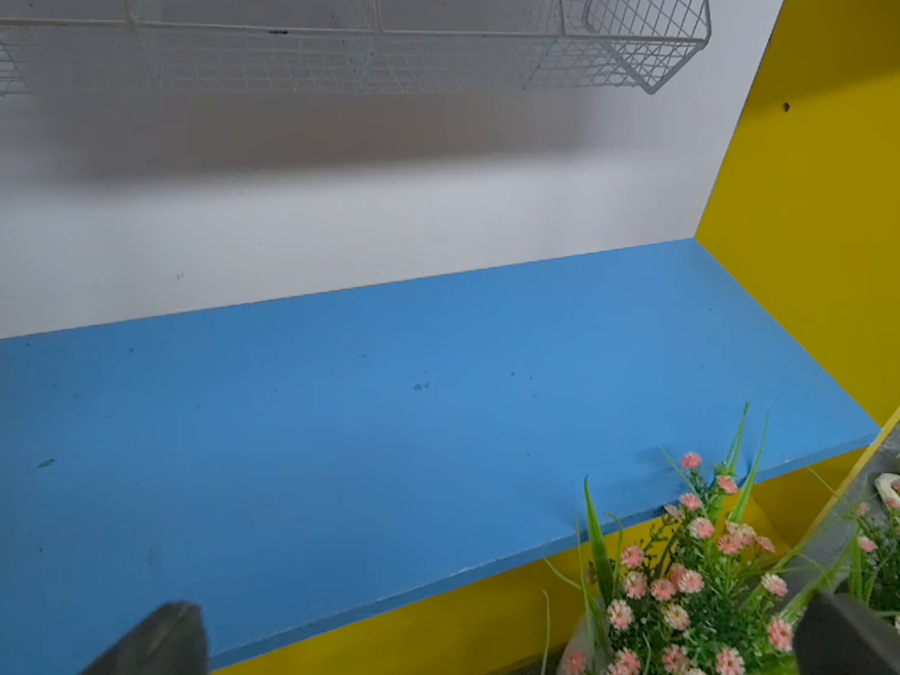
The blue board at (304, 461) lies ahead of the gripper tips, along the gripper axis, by 183 millimetres.
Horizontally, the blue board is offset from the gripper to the left.
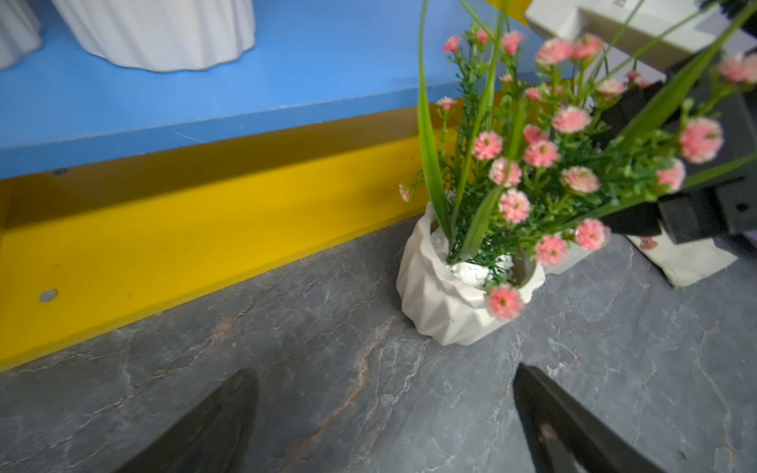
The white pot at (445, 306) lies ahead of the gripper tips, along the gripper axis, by 71 millimetres.
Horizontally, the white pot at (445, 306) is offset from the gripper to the right.
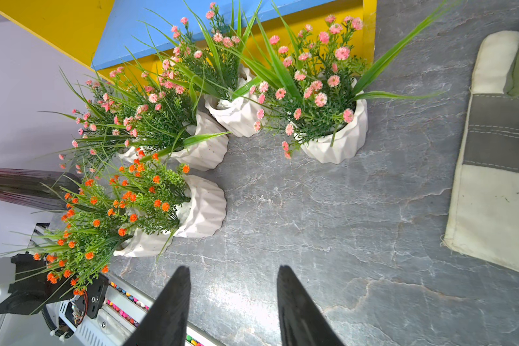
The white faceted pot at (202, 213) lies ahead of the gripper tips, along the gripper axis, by 182 millimetres.
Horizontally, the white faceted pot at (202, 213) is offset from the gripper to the left.
